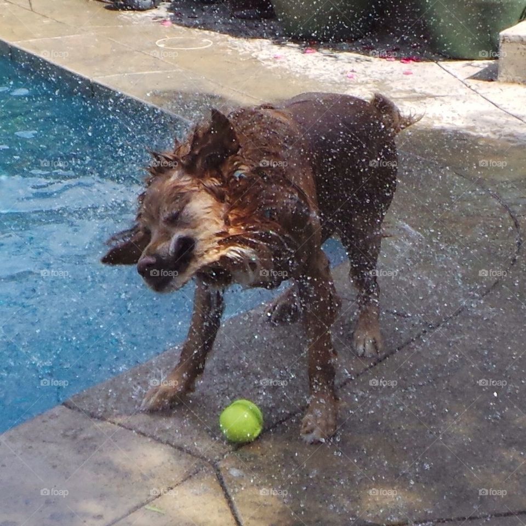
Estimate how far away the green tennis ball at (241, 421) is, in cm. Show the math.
Endpoints: (219, 421), (263, 421)
True size: about 18.9 cm
Size in the image = 263 - 219 = 44 px
Focal length: about 800 px
Depth = focal length * true size / size in the image = 800 * 18.9 / 44 = 343.6 cm
